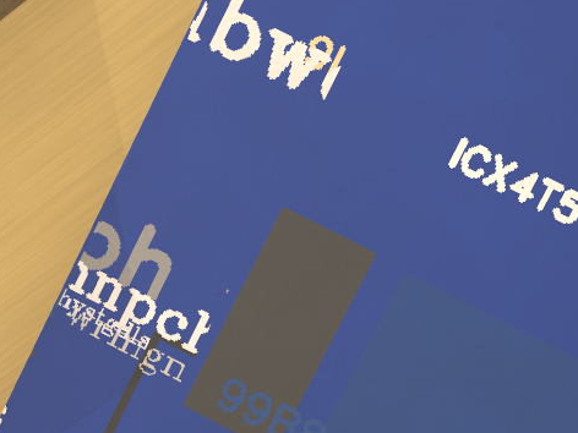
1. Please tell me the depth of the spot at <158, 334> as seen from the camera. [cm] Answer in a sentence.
The spot at <158, 334> has a depth from the camera of 16.5 centimeters.
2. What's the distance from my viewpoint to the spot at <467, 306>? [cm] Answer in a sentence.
The spot at <467, 306> sits 16.3 centimeters from the camera.
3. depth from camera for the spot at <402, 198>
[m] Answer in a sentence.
From where the picture was taken, the spot at <402, 198> is about 0.162 meters away.
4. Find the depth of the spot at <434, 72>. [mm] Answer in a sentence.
The camera is separated from the spot at <434, 72> by 161 millimeters.
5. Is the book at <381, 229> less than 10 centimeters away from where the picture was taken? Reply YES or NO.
NO.
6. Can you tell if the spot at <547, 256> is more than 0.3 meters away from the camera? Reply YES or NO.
NO.
